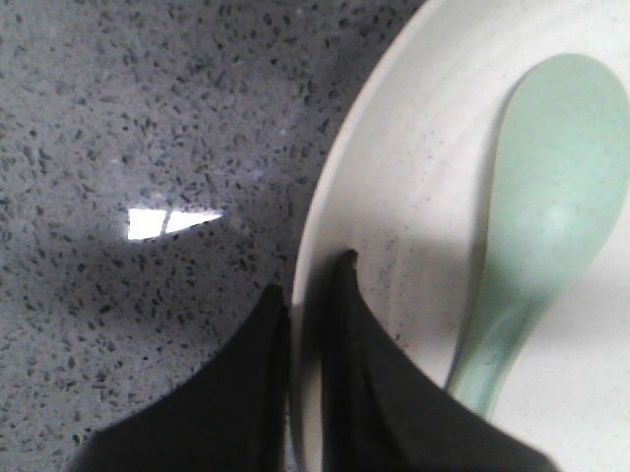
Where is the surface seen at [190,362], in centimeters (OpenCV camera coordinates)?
(-3.6, 4.2, 13.8)

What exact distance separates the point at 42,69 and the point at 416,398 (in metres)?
0.119

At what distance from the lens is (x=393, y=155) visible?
0.406 feet

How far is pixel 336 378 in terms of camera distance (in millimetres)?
92

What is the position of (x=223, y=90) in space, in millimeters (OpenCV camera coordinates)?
(-24, -33, 128)

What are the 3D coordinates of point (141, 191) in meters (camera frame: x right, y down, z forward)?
(-0.047, -0.006, 0.131)

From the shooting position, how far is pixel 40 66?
0.410ft

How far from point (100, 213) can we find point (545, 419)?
0.141 meters

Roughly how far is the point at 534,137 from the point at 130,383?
13.1cm

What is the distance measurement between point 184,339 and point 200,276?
0.019 metres

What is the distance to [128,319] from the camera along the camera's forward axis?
136mm

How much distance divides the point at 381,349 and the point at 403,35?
0.069 meters

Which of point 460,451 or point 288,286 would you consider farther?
point 288,286

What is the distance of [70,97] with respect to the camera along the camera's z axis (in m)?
0.126

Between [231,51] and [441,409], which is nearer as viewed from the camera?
[441,409]

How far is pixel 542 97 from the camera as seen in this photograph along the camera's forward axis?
0.424 feet

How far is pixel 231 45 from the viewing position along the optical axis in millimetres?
126

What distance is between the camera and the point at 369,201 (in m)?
0.125

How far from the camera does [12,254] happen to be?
0.431ft

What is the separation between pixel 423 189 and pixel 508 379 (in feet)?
0.204
